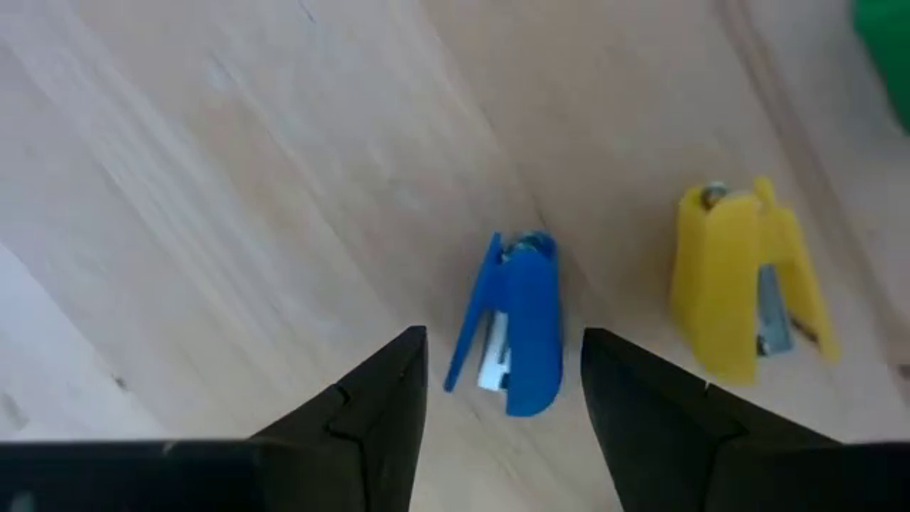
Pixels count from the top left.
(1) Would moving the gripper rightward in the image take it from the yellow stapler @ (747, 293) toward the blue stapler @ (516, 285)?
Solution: No
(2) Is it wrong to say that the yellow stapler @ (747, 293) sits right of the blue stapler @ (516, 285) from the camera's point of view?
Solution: No
